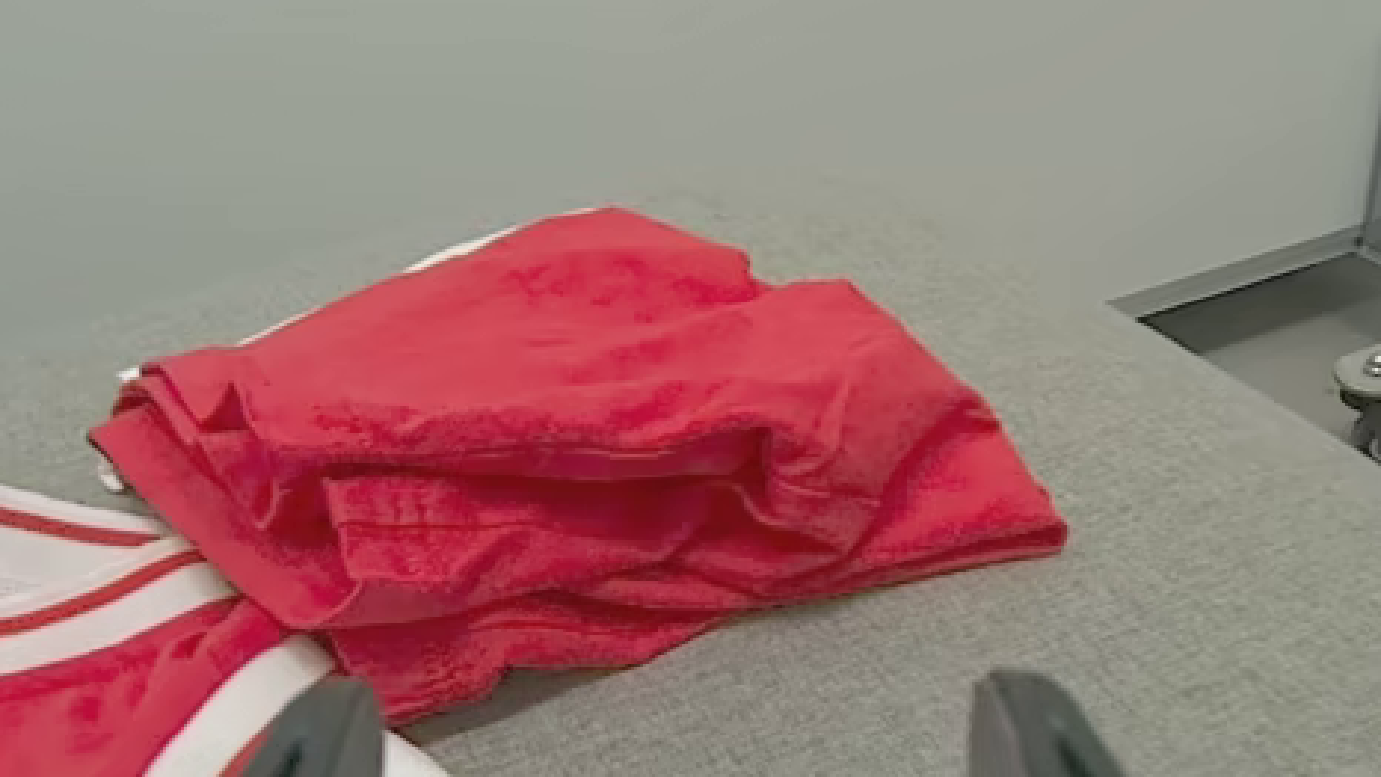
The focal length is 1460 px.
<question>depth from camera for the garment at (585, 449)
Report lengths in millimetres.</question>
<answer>about 256 mm</answer>
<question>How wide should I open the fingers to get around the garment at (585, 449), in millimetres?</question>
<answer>about 148 mm</answer>
